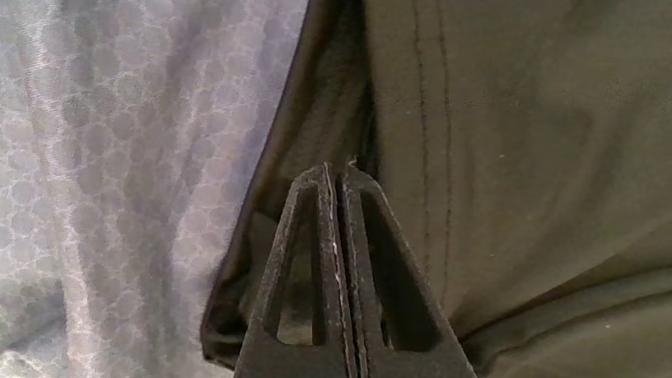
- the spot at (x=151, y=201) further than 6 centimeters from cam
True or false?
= True.
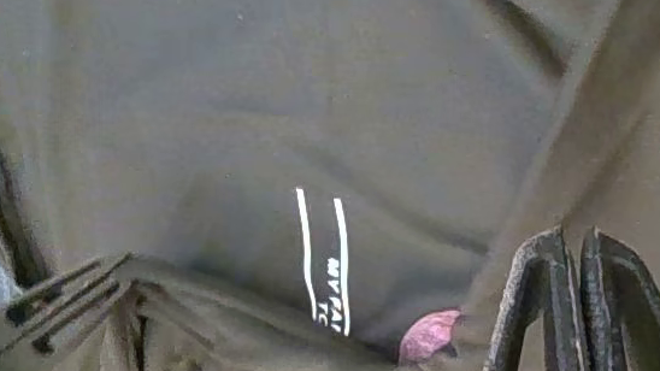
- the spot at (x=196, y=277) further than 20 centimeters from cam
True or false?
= True.
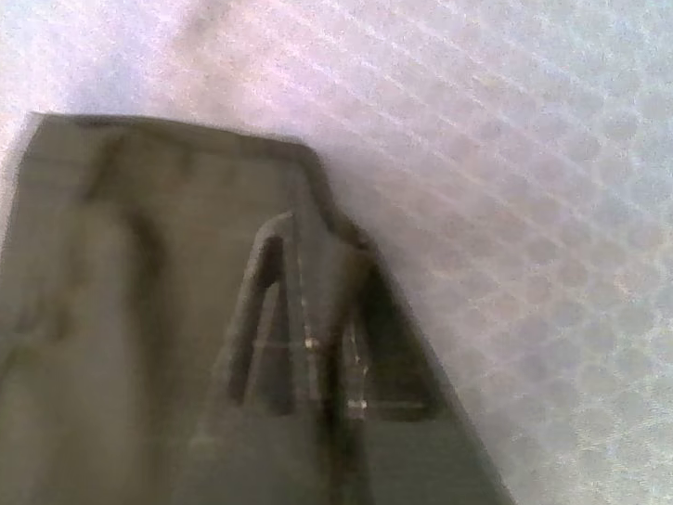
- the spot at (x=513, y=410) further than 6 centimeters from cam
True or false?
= True.
